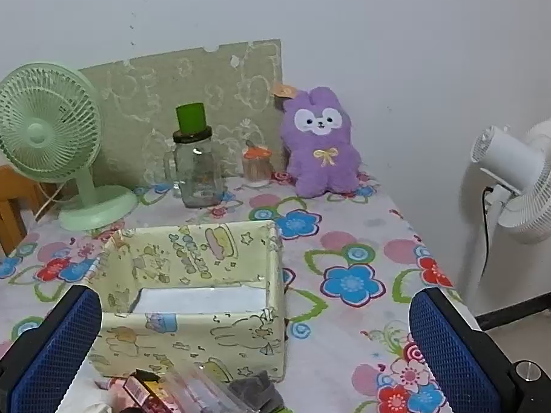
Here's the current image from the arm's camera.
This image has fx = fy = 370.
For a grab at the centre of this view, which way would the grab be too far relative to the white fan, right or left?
Left.
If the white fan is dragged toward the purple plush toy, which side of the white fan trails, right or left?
Right.
